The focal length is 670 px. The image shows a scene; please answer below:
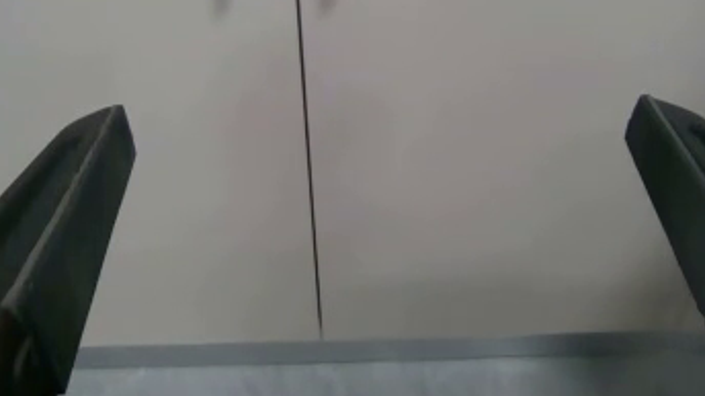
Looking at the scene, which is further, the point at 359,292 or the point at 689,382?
the point at 689,382

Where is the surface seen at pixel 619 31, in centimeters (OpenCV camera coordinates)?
(21.1, -13.2, 52.6)

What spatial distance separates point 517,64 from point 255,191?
0.259 meters

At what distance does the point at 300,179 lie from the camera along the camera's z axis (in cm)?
61.4

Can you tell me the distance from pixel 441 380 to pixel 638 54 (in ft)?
1.526

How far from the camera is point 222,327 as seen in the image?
29.48 inches

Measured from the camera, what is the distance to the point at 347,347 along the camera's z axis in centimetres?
82.3

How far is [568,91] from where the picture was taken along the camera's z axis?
1.846 feet

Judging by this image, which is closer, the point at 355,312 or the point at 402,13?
the point at 402,13

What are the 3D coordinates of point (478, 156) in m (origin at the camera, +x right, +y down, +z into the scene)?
(0.113, -0.037, 0.604)

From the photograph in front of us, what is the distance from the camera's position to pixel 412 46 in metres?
0.528

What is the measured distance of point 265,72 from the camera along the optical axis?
538 mm

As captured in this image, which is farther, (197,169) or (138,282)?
(138,282)

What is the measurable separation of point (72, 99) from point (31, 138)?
60 mm

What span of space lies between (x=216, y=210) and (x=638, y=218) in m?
0.409

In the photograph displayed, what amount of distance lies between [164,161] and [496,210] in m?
0.314

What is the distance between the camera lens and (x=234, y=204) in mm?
630

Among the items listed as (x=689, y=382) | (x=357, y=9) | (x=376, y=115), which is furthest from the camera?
(x=689, y=382)

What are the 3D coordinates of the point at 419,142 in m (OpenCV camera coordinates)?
(0.058, -0.049, 0.591)

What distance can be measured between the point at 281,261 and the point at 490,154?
235mm

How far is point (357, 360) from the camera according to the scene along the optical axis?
0.845 m

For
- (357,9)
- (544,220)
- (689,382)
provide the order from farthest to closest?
(689,382), (544,220), (357,9)

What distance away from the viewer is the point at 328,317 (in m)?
0.748
